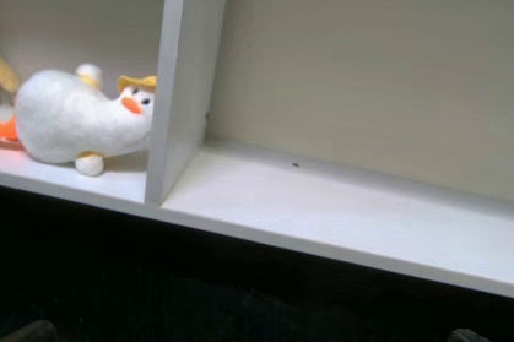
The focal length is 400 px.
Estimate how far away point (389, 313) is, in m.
0.383
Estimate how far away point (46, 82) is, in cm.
32.2
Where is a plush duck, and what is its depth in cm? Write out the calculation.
Position in the image: (77, 126)
Edge pixels: (44, 161), (60, 71)
Span in the image = √((60 - 44)² + (161 - 71)²) = 91 px
True span ≈ 7.5 cm
Depth = focal length × true span / span in the image = 400 × 7.5 / 91 = 33.0 cm
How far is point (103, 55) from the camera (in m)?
0.425
